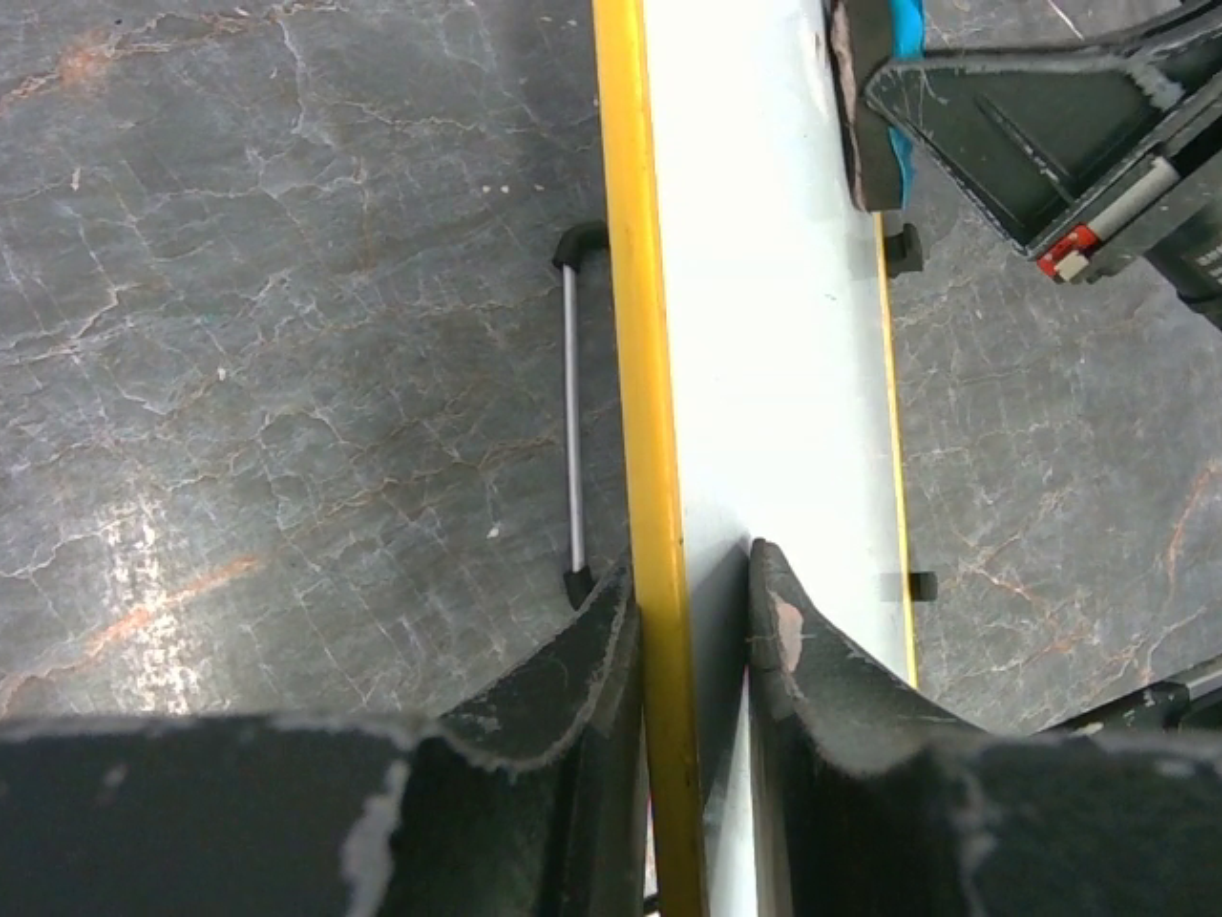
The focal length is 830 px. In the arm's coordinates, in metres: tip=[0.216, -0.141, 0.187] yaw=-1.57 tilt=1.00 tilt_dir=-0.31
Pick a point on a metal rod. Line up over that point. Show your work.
Metal rod: pixel (569, 304)
Going straight down, the gripper lands at: (496, 533)
Offset right in the image ≈ 0.027 m
Offset up in the image ≈ 0.090 m
Image right, in the arm's axes = (cos(yaw), sin(yaw)) = (cos(-1.57), sin(-1.57)) = (0.001, -1.000)
Image up, in the arm's axes = (-sin(yaw), cos(yaw)) = (1.000, 0.001)
Move = offset right · image right + offset up · image up = 0.027 · (0.001, -1.000) + 0.090 · (1.000, 0.001) = (0.090, -0.027) m
Target = tip + move = (0.216, -0.141) + (0.090, -0.027) = (0.306, -0.168) m
Length of the move = √(0.090² + (-0.027)²) = 0.094 m
Lined up before the move (within 0.02 m)? 0.094 ≥ 0.02, so no
